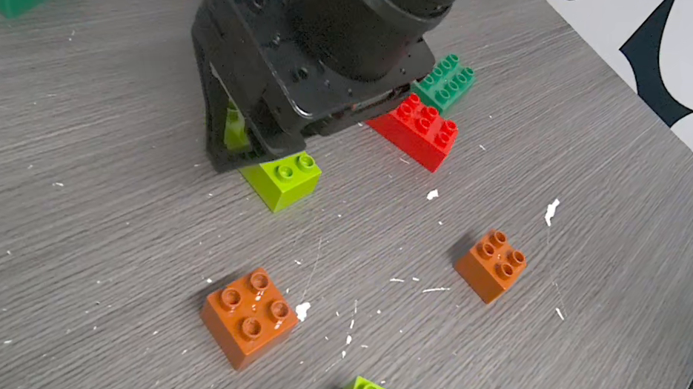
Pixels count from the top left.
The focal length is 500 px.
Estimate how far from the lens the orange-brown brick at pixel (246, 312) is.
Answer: 22.8 centimeters
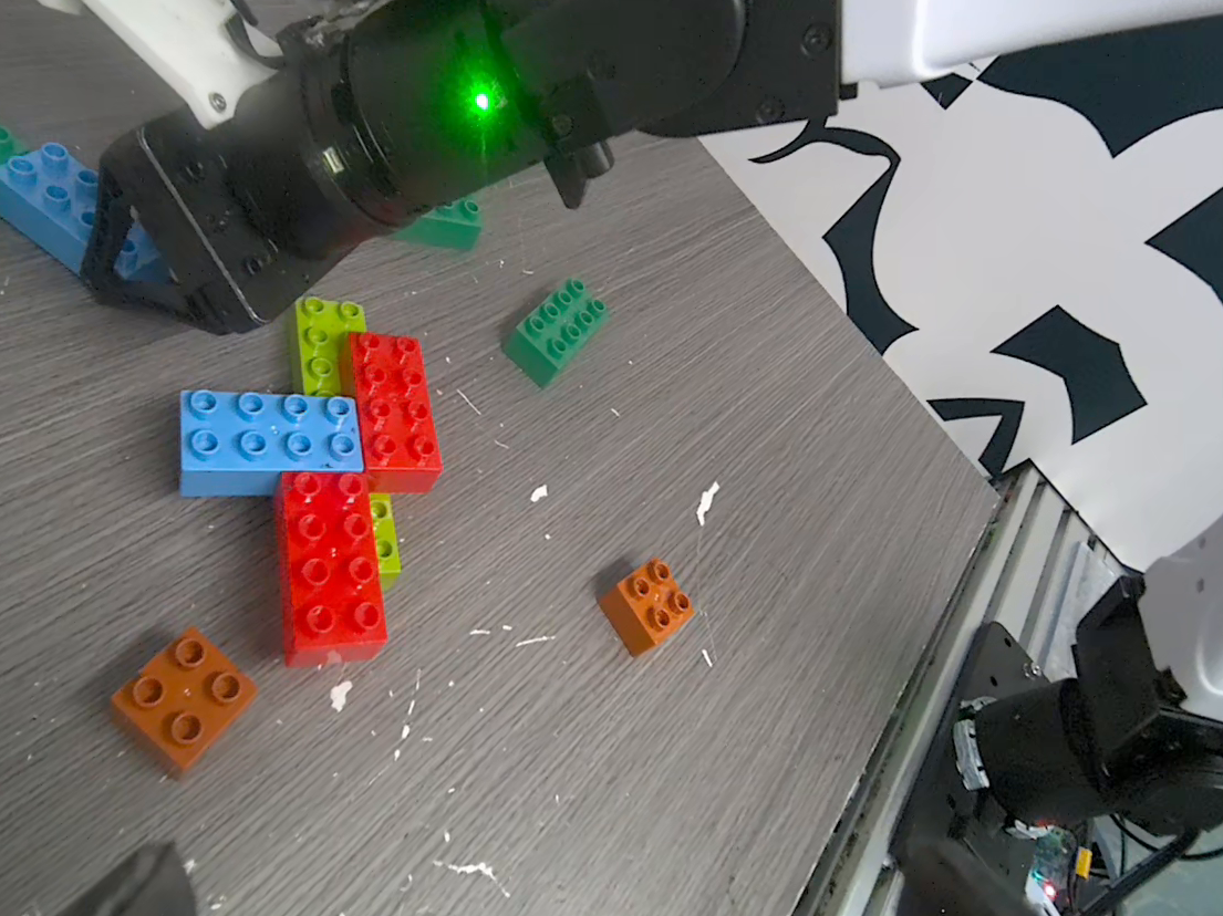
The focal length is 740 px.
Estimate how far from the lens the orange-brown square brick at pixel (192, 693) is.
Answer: 24.1 centimeters
